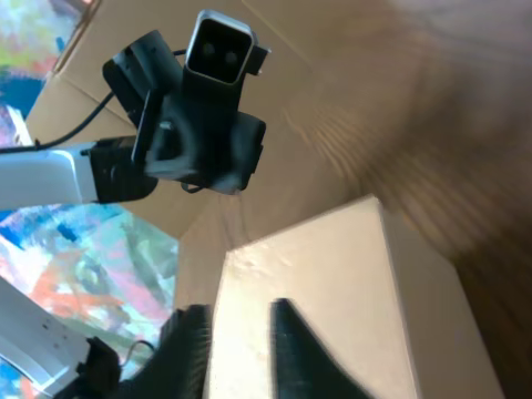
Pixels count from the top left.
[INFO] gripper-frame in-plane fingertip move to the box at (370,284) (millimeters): right by 75 and down by 59
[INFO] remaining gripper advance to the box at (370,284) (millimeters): 95
